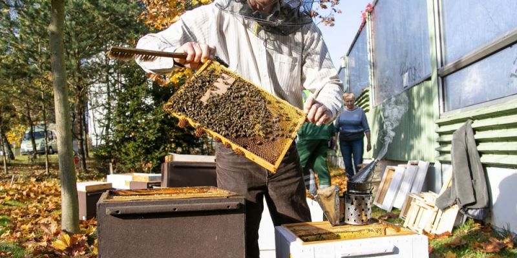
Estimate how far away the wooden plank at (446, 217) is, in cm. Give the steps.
Endpoints: (457, 205), (431, 232)
Actual span ~ 39.0 cm
Span in the image = sqrt((457 - 431)**2 + (232 - 205)**2) = 37 px
Focal length ~ 440 px
Depth = focal length * actual span / span in the image = 440 * 39.0 / 37 = 463.8 cm
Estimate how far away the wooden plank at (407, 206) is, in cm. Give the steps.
Endpoints: (411, 193), (401, 218)
Actual span ~ 34.7 cm
Span in the image = sqrt((411 - 401)**2 + (218 - 193)**2) = 27 px
Depth = focal length * actual span / span in the image = 440 * 34.7 / 27 = 565.5 cm
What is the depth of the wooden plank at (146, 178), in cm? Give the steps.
Endpoints: (131, 177), (161, 178)
Actual span ~ 38.8 cm
Span in the image = sqrt((161 - 131)**2 + (178 - 177)**2) = 30 px
Depth = focal length * actual span / span in the image = 440 * 38.8 / 30 = 569.1 cm
